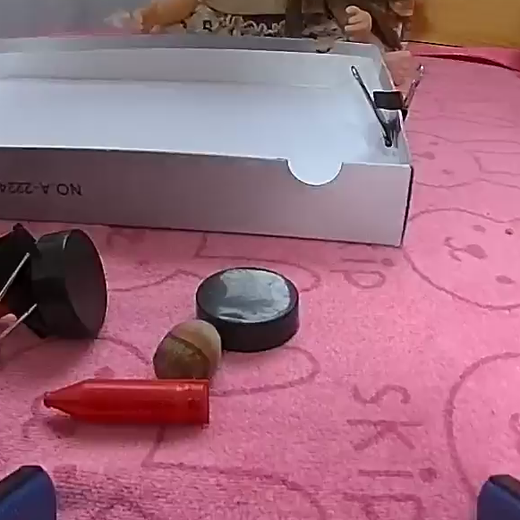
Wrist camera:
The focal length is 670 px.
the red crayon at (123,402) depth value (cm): 18
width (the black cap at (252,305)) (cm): 3
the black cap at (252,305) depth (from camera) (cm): 21
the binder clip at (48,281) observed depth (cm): 19
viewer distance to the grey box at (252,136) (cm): 36
